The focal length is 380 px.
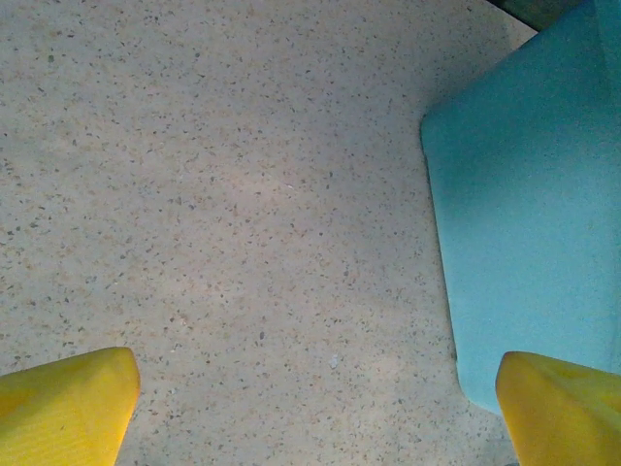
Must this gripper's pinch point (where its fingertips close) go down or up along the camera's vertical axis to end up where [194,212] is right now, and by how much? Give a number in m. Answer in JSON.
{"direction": "up", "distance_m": 0.049}

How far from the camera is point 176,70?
0.905 ft

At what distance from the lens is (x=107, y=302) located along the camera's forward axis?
0.781 ft

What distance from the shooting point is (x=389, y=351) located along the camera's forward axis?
0.319m

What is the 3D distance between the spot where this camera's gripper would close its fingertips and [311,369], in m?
0.208

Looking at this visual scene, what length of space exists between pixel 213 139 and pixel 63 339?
0.538 ft

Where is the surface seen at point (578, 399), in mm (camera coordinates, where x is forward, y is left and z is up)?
(67, -48, -30)

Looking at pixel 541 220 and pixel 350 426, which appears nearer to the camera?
pixel 541 220

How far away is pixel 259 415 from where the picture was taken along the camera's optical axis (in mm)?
268

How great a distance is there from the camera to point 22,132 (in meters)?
0.231

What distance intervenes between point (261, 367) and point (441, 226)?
0.649 ft

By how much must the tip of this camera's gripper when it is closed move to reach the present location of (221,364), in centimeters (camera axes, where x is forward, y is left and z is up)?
(16.8, 6.3, -5.7)

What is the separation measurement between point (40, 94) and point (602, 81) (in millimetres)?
333

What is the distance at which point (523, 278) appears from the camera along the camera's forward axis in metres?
0.265

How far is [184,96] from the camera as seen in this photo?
276mm

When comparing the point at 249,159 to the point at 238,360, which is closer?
the point at 238,360

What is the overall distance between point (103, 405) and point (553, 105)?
0.901ft

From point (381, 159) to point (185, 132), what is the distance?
6.70 inches

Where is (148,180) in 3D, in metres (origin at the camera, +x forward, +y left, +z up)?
(0.258, 0.111, 0.036)

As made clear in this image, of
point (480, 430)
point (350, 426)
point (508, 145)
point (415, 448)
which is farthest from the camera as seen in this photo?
point (480, 430)

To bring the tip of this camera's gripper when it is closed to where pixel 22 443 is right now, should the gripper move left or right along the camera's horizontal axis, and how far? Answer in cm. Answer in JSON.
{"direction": "left", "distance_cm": 4.7}

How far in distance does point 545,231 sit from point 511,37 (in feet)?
1.053

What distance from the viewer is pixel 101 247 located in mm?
241

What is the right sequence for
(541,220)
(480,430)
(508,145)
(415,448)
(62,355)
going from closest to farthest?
1. (62,355)
2. (541,220)
3. (508,145)
4. (415,448)
5. (480,430)

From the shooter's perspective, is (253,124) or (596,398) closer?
(596,398)

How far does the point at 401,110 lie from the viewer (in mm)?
361

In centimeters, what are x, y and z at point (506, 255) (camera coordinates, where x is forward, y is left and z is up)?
(27.7, -14.5, -1.7)
